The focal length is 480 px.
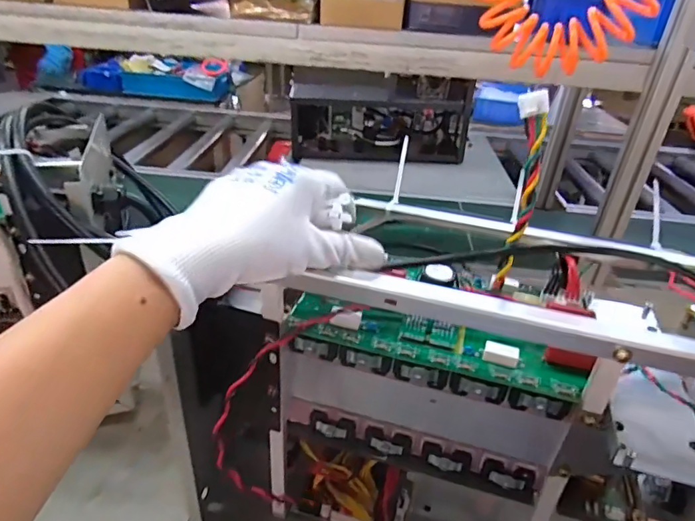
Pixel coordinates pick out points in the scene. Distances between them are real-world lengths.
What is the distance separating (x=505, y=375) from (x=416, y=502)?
24.7 cm

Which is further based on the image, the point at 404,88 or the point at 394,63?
the point at 404,88

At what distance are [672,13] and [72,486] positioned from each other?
3.247 ft

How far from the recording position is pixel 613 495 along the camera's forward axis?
1.203ft

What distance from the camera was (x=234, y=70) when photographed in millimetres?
2328

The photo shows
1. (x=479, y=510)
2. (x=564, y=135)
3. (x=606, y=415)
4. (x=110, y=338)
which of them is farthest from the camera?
(x=564, y=135)

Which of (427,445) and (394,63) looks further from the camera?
(394,63)

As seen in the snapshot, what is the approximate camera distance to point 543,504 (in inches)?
14.01

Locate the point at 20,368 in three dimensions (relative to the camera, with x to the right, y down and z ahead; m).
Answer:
(-0.132, 0.043, 0.193)

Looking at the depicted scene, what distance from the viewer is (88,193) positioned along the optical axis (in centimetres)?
44.4

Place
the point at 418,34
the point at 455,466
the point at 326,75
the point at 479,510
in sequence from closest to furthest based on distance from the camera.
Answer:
the point at 455,466 → the point at 479,510 → the point at 418,34 → the point at 326,75

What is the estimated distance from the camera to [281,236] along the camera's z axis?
27.5 cm

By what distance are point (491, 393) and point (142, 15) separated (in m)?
0.795

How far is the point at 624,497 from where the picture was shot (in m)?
0.365

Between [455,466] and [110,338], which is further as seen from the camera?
[455,466]

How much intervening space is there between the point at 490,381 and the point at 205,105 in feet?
6.083

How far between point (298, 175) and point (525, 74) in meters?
0.617

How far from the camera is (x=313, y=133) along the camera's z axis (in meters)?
1.461

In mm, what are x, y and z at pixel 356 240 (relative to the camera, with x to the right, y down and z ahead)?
(6, -14, 316)

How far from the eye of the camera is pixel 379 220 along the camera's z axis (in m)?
0.408

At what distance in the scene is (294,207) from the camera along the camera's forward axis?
283mm

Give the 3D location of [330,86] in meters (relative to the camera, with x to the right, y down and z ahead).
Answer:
(-0.050, -0.511, 1.397)

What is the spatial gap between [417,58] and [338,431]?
0.607 m
